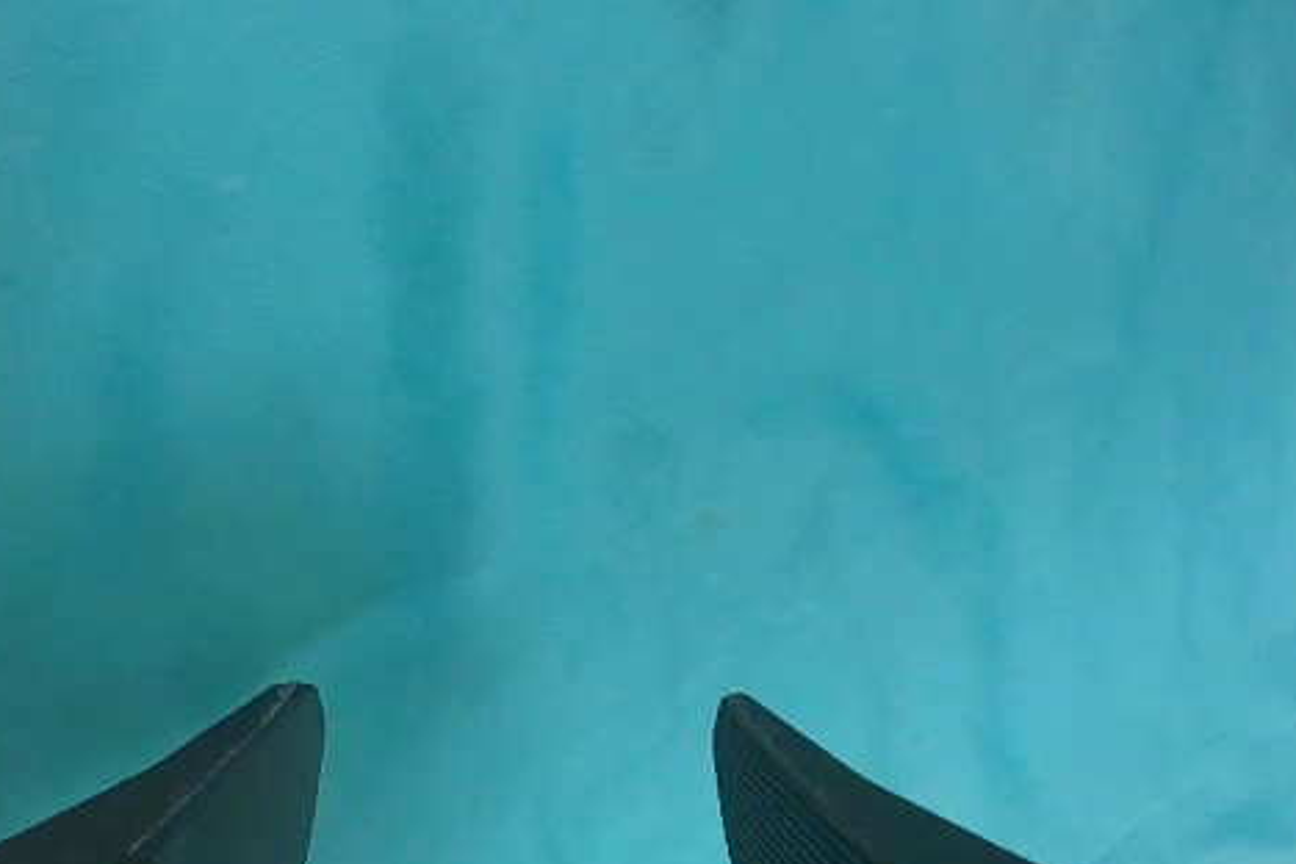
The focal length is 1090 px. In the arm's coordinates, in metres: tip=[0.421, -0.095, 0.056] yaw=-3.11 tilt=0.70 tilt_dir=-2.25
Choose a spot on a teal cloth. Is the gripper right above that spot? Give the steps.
Teal cloth: at (530, 330)
Where the gripper would land: (400, 618)
Offset right in the image ≈ 0.023 m
Offset up in the image ≈ 0.045 m
Image right, in the arm's axes = (cos(yaw), sin(yaw)) = (cos(-3.11), sin(-3.11)) = (-1.000, -0.032)
Image up, in the arm's axes = (-sin(yaw), cos(yaw)) = (0.032, -1.000)
Move = offset right × image right + offset up × image up = 0.023 × (-1.000, -0.032) + 0.045 × (0.032, -1.000) = (-0.022, -0.046) m
Goal = tip + move = (0.421, -0.095) + (-0.022, -0.046) = (0.399, -0.141) m
Length of the move = √((-0.022)² + (-0.046)²) = 0.051 m
Lined up (within 0.02 m)? 0.051 ≥ 0.02, so no
